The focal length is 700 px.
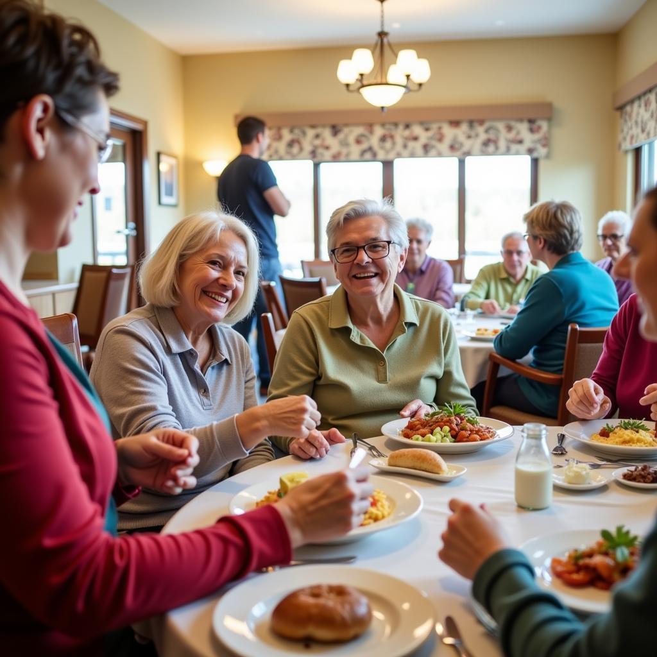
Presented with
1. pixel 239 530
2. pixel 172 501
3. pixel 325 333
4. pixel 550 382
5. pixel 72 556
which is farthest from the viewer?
pixel 550 382

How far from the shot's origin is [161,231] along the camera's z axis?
7.67m

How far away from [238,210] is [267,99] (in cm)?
298

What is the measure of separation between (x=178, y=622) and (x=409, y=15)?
21.9 feet

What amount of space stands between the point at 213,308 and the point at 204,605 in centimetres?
98

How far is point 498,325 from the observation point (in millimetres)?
3893

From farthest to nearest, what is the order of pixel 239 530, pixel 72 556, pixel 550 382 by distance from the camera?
pixel 550 382, pixel 239 530, pixel 72 556

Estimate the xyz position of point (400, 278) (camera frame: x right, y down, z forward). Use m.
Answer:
(0.50, -0.34, 4.83)

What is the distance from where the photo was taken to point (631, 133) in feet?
21.8

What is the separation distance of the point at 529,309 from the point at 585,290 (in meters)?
0.24

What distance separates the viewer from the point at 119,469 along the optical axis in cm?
117

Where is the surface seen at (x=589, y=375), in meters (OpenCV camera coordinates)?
(0.90, 0.16, 2.41)

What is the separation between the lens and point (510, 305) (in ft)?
15.7

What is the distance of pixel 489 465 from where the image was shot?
145 cm

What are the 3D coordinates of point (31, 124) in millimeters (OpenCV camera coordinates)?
(-336, -231, 792)

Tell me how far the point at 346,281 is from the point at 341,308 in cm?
11

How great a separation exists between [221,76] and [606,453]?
7.39 metres

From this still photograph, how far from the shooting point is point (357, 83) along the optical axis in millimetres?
7742

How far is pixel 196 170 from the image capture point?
813cm

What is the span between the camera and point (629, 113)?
263 inches

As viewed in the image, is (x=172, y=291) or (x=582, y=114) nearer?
(x=172, y=291)

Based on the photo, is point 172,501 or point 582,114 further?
point 582,114

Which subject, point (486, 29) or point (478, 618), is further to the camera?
point (486, 29)
